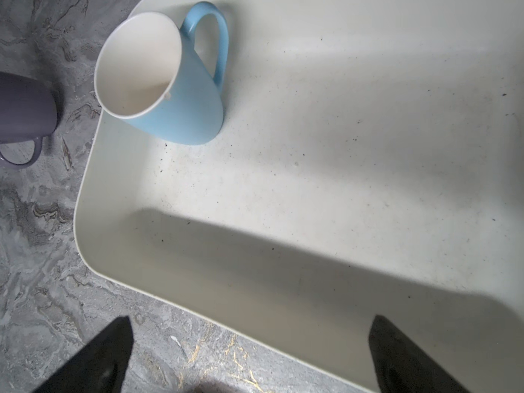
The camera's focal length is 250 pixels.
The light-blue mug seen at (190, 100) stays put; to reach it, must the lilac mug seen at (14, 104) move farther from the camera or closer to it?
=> closer
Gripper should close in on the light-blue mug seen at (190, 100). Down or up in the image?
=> up
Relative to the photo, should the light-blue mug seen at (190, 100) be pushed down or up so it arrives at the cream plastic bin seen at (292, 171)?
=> down
